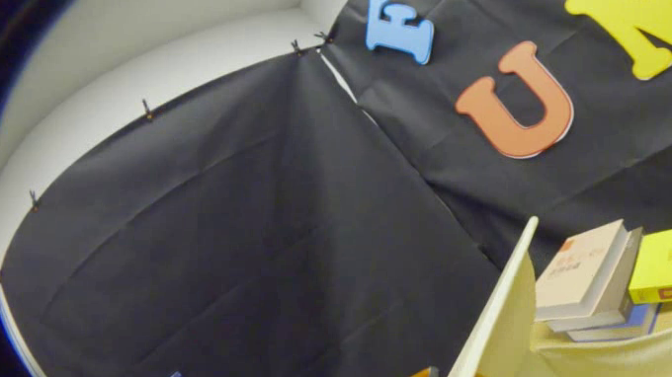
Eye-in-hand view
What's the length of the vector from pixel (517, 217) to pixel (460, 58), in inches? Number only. 23.5
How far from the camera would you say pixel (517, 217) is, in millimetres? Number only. 856
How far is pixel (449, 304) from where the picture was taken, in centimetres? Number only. 91.3
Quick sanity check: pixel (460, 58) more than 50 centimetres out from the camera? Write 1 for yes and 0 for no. 1
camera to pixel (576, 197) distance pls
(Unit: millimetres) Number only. 674
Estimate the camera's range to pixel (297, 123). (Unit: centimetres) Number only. 115.0
